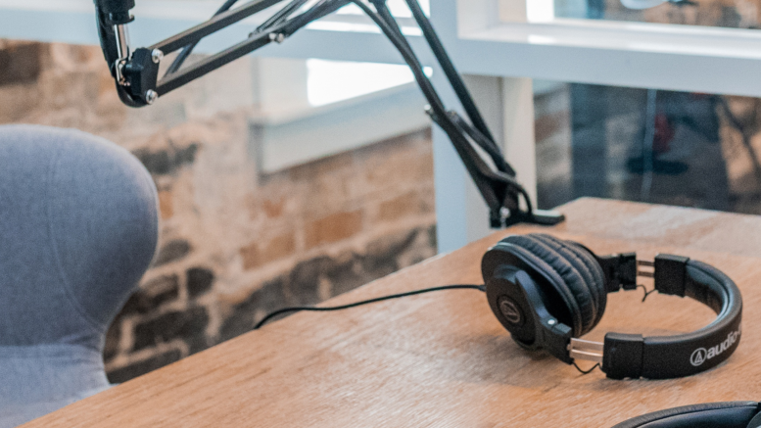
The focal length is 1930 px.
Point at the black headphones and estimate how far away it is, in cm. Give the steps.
Position in the image: (579, 298)
Opposite edges: (485, 279), (737, 334)
Size in the image = sqrt((737 - 485)**2 + (334 - 279)**2) = 258 px
Physical size ~ 18.4 cm
Depth = focal length * physical size / size in the image = 1930 * 18.4 / 258 = 137.6 cm
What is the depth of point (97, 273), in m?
1.852
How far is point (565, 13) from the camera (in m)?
1.988
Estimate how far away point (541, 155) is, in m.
1.993
